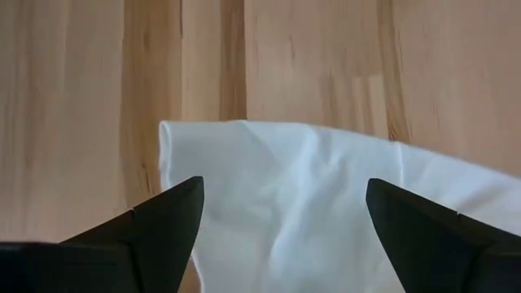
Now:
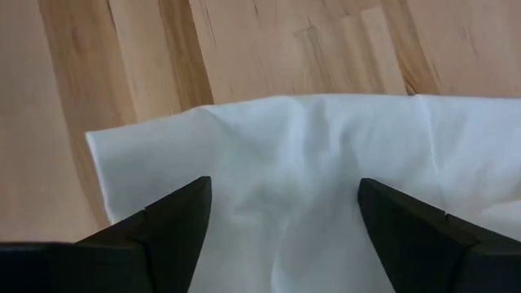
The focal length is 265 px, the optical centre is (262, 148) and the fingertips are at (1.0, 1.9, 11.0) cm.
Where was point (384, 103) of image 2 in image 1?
[372, 143]
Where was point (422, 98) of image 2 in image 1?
[398, 144]
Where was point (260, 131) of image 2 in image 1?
[281, 145]
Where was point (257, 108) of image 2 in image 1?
[282, 129]
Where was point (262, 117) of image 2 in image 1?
[285, 136]
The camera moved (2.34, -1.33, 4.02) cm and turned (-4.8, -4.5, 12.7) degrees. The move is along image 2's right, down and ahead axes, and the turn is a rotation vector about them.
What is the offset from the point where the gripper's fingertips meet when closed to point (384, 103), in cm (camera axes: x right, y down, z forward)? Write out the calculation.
Same point in image 1: (372, 143)
Lens distortion: small, but the shift is too small to rely on once the turn is undone
Depth ≈ 12.0 cm
Right of the camera = (x - centre x) * depth / focal length = (384 - 262) * 12.0 / 265 = 5.5 cm
Down from the camera = (y - centre y) * depth / focal length = (103 - 148) * 12.0 / 265 = -2.0 cm
Offset = (right, down, depth) - fingertips = (5.5, -2.0, 12.0) - (1.0, 1.9, 11.0) = (4.5, -3.9, 1.0) cm
Between the fingers? no
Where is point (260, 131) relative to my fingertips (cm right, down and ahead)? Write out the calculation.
Same point in image 1: (281, 145)
Lens distortion: small
Corrected for the turn = (281, 145) rotated by (4.8, 4.5, -12.7) degrees = (298, 116)
Disparity in x = 298 - 260 = 38 px
Pixels from centre = 298 - 262 = 36 px
Depth = (focal length * move right - pixels from centre * move ahead) / disparity = (265 * 2.34 - 36 * 4.02) / 38 = (620.1 - 144.72) / 38 = 475.38 / 38 = 12.5 cm
Right of the camera = (x - centre x) * depth / focal length = (260 - 262) * 12.5 / 265 = -0.1 cm
Down from the camera = (y - centre y) * depth / focal length = (131 - 148) * 12.5 / 265 = -0.8 cm
Offset = (right, down, depth) - fingertips = (-0.1, -0.8, 12.5) - (1.0, 1.9, 11.0) = (-1.1, -2.7, 1.5) cm
Between the fingers? no
